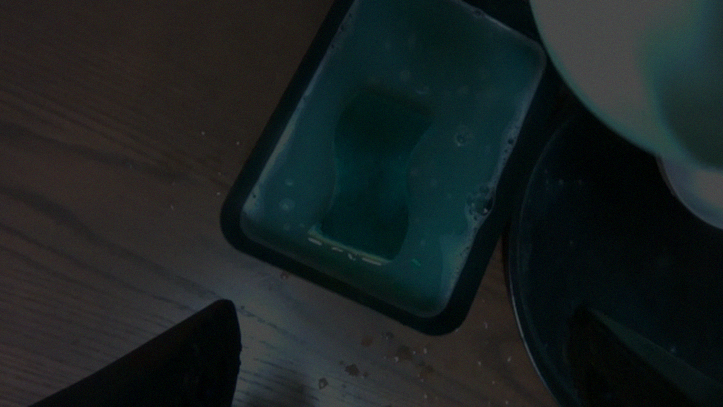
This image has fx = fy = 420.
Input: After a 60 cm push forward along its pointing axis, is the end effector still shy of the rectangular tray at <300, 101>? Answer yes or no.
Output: No
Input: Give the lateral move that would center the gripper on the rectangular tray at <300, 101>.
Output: 8.1 cm to the left
